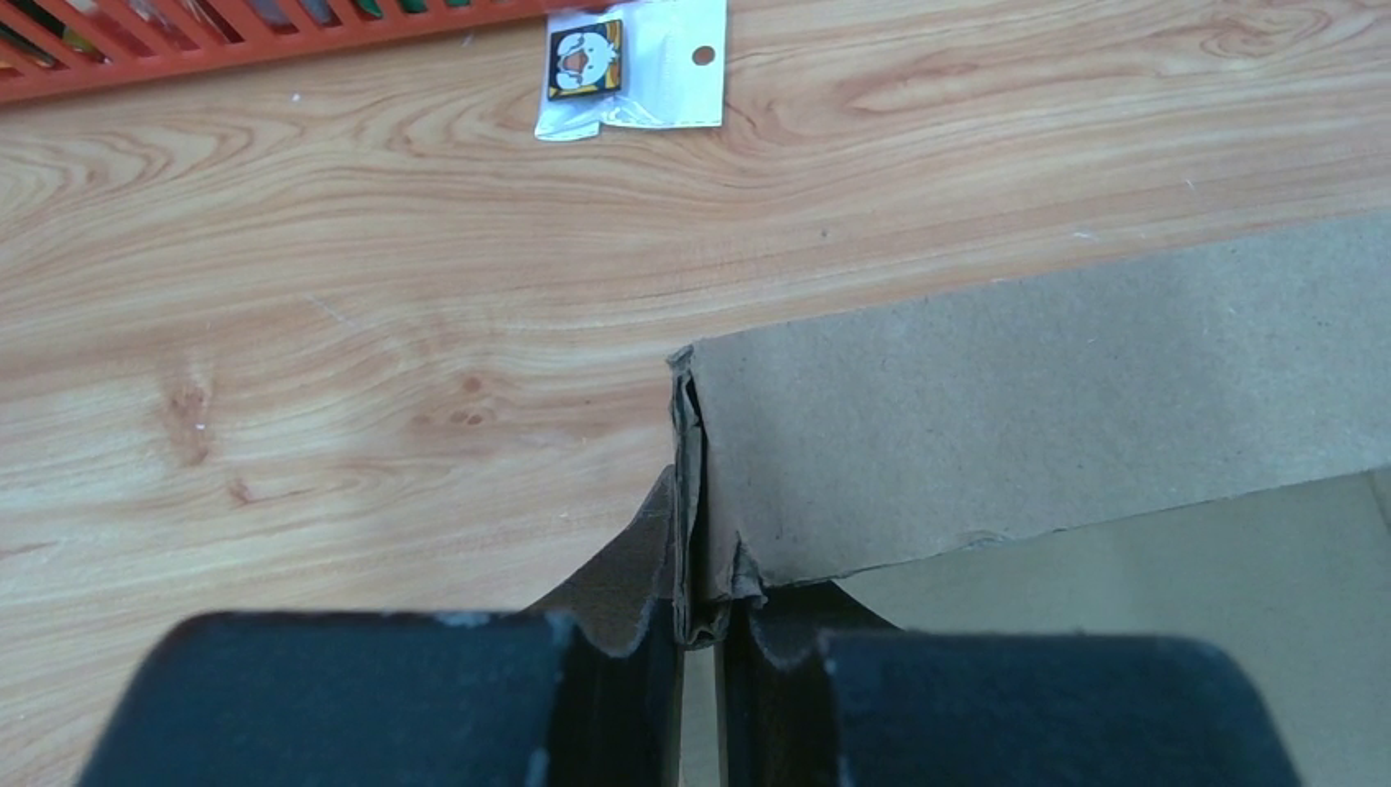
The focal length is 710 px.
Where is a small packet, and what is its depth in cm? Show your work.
Position in the image: (635, 56)
Edges: (547, 70), (724, 70)
Size in pixels = 724 - 547 = 177 px
Physical size: about 6.0 cm
Depth = focal length * physical size / size in pixels = 710 * 6.0 / 177 = 24.1 cm
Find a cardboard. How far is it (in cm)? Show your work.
Position in the image: (1006, 410)
Edges: (1008, 282), (1059, 528)
Size in pixels = sqrt((1059 - 1008)^2 + (528 - 282)^2) = 251 px
Physical size: about 2.9 cm
Depth = focal length * physical size / size in pixels = 710 * 2.9 / 251 = 8.2 cm
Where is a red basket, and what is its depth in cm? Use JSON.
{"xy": [79, 45], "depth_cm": 22.4}
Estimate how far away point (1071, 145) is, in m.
0.237
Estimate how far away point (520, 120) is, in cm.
24.4
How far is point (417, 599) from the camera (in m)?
0.209
